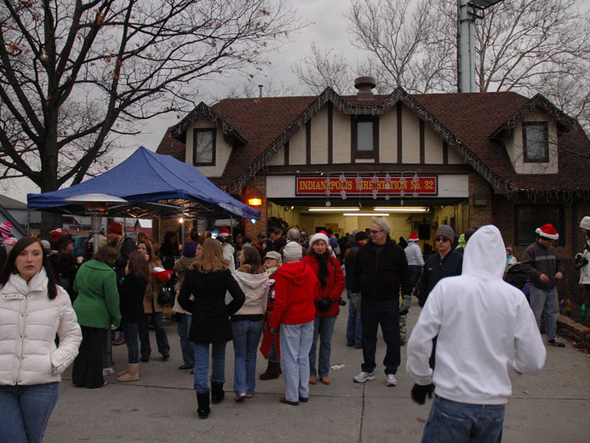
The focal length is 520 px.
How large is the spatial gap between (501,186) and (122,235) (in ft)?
40.1

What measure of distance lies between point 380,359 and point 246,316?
284 centimetres

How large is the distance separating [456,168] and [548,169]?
9.98ft

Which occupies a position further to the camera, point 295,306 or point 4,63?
point 4,63

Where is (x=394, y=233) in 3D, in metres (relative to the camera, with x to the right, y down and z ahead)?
(4.44, 0.51, 23.29)

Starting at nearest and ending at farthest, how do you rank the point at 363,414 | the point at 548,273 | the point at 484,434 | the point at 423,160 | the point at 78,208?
1. the point at 484,434
2. the point at 363,414
3. the point at 548,273
4. the point at 78,208
5. the point at 423,160

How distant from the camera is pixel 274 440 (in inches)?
184

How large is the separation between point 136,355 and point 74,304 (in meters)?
1.05

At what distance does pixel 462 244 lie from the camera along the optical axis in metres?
9.22

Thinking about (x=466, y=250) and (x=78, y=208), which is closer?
(x=466, y=250)

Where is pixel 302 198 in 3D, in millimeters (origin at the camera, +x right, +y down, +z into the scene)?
(264, -781, 18050)

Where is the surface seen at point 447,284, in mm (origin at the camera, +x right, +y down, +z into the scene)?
(846, 347, 2906)

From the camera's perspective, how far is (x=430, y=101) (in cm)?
2117

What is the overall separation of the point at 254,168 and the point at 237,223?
2.26 meters

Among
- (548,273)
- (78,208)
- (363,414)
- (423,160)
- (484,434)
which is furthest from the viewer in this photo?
(423,160)

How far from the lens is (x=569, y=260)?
562 inches

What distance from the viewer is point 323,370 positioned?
6.43 m

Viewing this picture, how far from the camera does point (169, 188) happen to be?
9.92 meters

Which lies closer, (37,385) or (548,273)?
(37,385)

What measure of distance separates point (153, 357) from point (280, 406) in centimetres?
304

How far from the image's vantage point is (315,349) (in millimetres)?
6600

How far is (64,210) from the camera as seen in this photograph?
11648mm

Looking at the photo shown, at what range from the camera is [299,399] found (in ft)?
18.6
